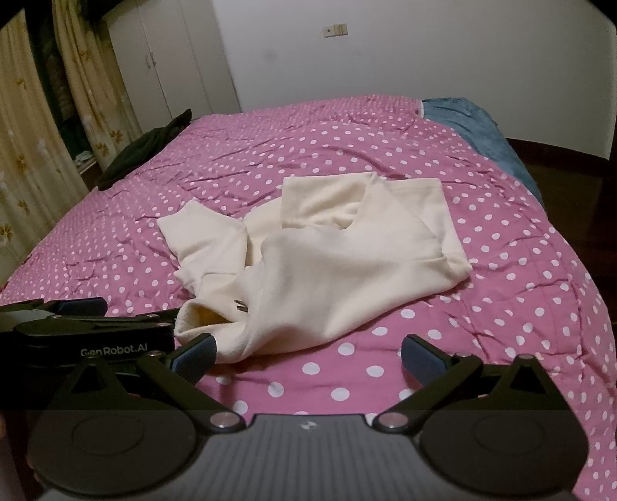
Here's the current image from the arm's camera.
[INFO] the blue blanket at pixel (478, 135) camera range (meters): 0.652
[INFO] depth at the pink bedspread at pixel (513, 293) (meters): 0.220
[INFO] depth at point (302, 29) (meters): 1.549
[INFO] point (359, 115) depth (meters): 0.667
